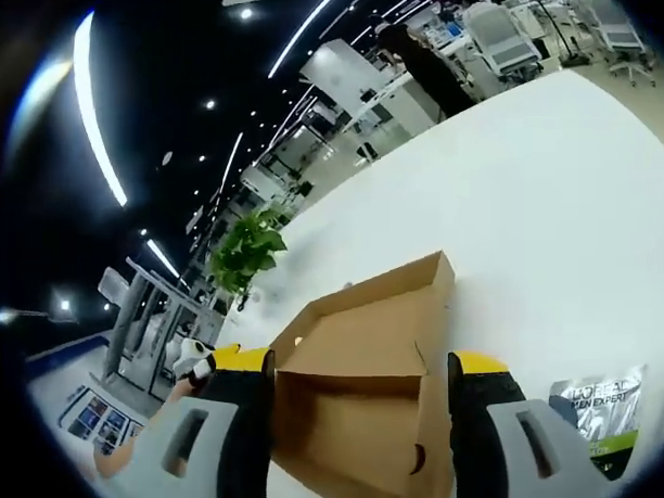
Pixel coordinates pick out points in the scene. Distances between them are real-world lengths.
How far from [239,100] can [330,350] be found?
4.563 m

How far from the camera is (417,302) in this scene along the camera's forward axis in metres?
0.279

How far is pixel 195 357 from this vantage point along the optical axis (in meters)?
0.314

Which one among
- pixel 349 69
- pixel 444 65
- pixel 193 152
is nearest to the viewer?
pixel 444 65

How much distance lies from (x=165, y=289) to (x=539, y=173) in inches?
108.36

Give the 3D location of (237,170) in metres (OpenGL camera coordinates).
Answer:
(-2.405, 1.932, -5.125)

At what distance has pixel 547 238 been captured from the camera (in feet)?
0.618

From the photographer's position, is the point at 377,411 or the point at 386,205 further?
the point at 386,205

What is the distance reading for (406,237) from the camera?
440 mm

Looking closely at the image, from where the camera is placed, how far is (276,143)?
202.69 inches

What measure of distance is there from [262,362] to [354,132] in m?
5.345

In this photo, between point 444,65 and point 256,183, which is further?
point 256,183

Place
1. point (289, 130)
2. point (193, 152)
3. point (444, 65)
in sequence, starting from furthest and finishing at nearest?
1. point (289, 130)
2. point (193, 152)
3. point (444, 65)

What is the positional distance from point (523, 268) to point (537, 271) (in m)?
0.021

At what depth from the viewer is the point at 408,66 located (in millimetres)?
1698

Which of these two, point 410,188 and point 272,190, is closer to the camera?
point 410,188

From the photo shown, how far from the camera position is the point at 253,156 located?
5.126 m

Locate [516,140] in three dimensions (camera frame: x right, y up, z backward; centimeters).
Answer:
(36.1, 22.2, -30.4)

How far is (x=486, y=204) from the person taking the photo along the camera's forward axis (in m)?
0.306

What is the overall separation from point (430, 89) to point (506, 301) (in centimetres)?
250.4

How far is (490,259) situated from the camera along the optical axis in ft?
0.828

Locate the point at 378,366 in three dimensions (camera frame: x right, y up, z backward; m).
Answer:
(0.046, -0.124, -0.215)

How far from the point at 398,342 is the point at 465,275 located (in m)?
0.139
